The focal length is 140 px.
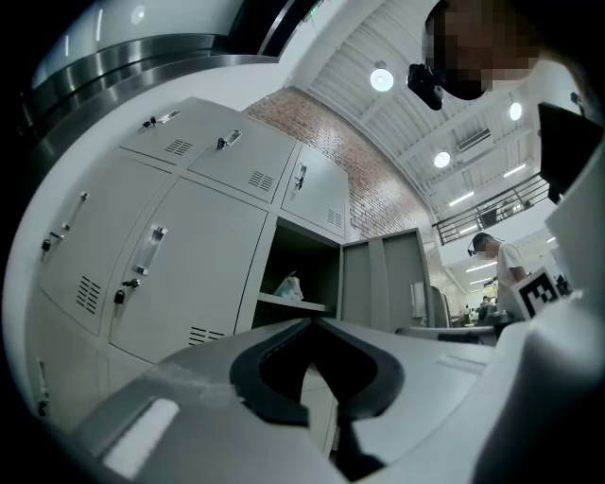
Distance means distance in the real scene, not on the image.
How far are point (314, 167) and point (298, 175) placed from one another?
0.410ft

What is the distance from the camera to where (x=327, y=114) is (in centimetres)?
232.4

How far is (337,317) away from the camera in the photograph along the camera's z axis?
1.262 ft

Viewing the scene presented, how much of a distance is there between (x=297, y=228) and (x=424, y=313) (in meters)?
0.409

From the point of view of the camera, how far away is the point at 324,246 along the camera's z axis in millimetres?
502

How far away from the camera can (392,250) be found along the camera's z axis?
0.379 m

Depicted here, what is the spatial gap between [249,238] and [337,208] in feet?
1.226

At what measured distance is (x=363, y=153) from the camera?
2.283 meters

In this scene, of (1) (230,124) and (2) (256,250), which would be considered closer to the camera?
(2) (256,250)

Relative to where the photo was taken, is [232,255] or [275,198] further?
[275,198]

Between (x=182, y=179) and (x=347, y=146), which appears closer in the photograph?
(x=182, y=179)

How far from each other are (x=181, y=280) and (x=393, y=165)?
4.785 meters

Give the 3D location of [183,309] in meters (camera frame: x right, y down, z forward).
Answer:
(-0.236, 0.130, 0.214)

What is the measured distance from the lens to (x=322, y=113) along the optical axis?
7.227 feet

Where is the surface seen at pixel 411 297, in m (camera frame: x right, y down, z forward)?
(0.263, 0.134, 0.292)

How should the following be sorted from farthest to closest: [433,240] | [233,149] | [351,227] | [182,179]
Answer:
[433,240] > [351,227] > [233,149] > [182,179]

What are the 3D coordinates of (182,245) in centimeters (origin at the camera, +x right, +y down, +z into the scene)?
(-26.1, 0.5, 25.1)

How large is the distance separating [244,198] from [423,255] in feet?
1.636

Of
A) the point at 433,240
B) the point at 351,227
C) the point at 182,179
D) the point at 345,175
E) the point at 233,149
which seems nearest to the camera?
the point at 182,179

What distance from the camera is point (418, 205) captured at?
322.7 cm

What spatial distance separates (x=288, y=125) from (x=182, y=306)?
6.373ft

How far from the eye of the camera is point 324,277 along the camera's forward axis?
0.524 meters

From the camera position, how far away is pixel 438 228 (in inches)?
135.11
